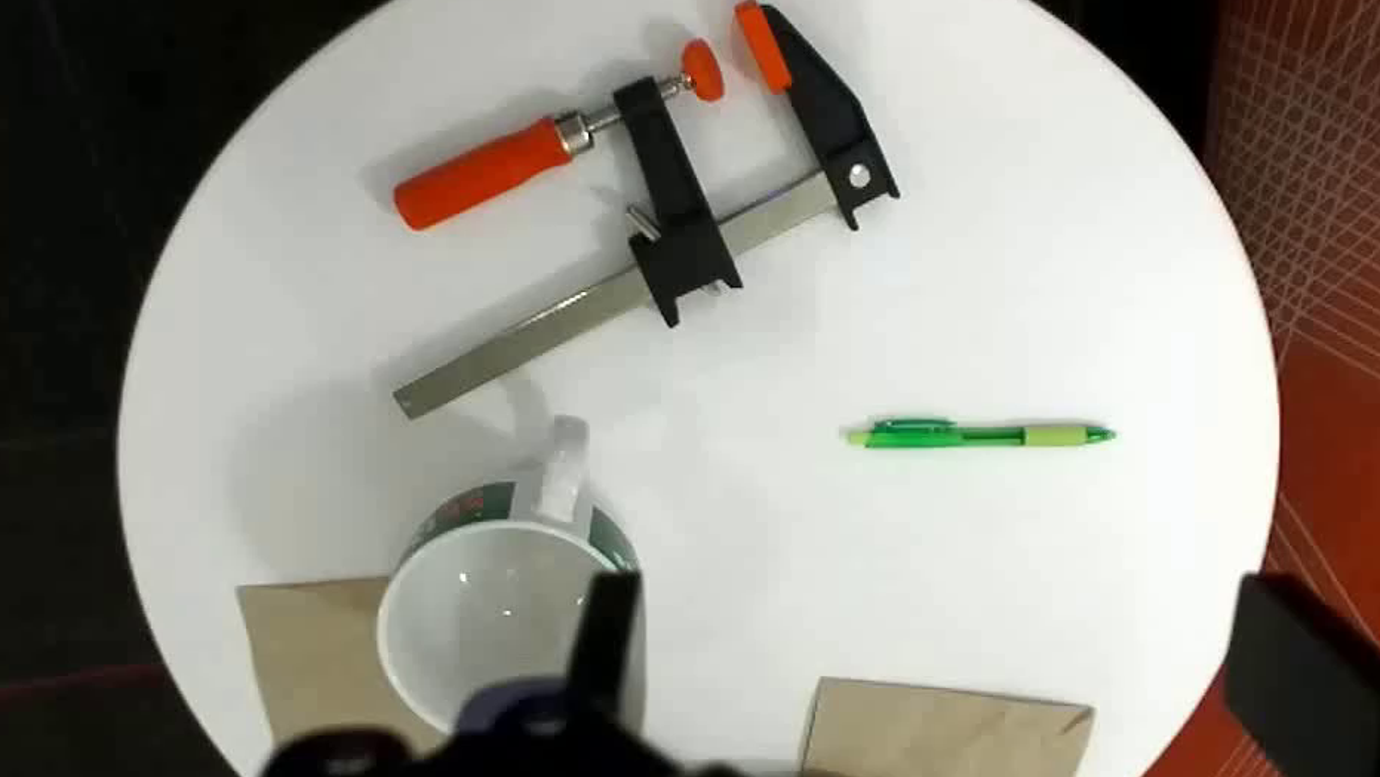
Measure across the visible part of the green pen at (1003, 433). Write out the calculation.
Physical span ≈ 13.7 cm
Edge pixels: (847, 433), (1113, 433)
Span in pixels = 1113 - 847 = 266 px
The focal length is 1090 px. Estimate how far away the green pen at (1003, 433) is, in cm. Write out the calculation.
Distance = focal length · physical span / span in pixels = 1090 · 13.7 / 266 = 56.1 cm
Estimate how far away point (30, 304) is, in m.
1.29
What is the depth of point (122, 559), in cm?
146.2
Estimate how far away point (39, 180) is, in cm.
123.3
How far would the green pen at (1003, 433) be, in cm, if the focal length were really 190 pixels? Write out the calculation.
Distance = focal length · physical span / span in pixels = 190 · 13.7 / 266 = 9.8 cm
